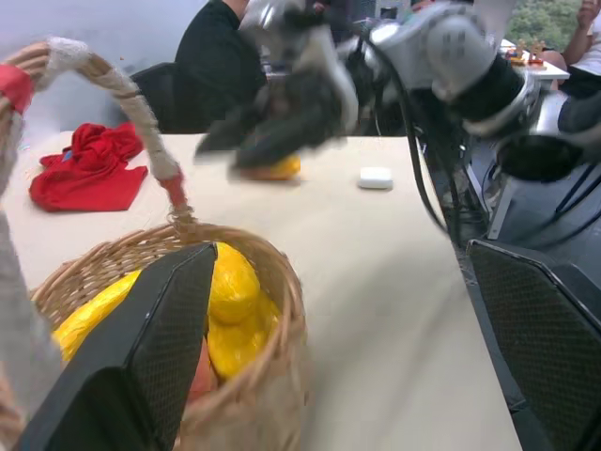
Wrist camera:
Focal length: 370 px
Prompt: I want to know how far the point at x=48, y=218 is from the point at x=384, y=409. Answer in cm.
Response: 54.1

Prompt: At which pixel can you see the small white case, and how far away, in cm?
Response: x=377, y=176, 59.7 centimeters

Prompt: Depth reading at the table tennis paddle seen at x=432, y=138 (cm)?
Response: no table tennis paddle in this image

